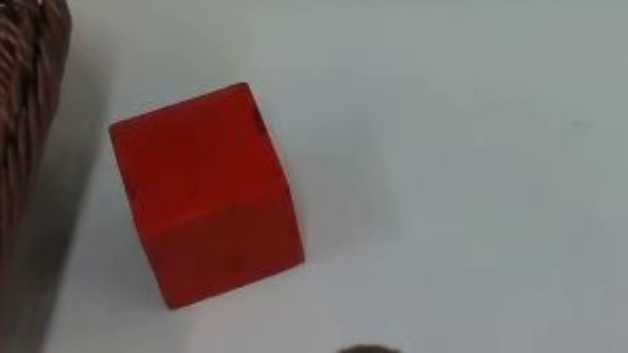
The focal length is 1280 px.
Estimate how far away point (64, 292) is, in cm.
44.6
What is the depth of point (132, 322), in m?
0.438
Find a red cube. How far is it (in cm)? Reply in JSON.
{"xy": [206, 193], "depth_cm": 41.1}
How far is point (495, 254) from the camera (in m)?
0.449
